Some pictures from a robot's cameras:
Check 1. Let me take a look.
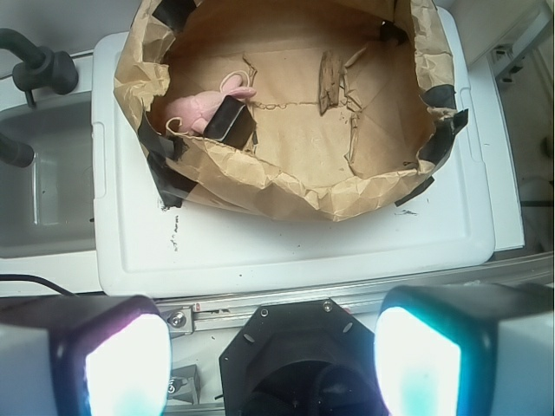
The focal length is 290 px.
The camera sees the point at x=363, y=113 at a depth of 30 cm.
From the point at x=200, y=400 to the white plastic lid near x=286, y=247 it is 17 cm.
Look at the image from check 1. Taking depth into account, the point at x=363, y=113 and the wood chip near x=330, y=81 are 5 cm apart.
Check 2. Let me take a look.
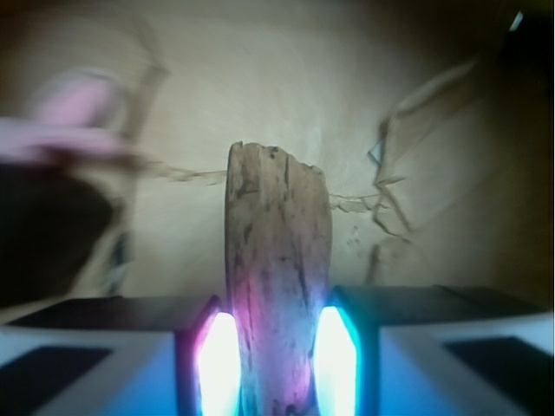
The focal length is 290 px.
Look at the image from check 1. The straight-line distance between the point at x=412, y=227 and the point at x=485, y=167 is 11 cm.
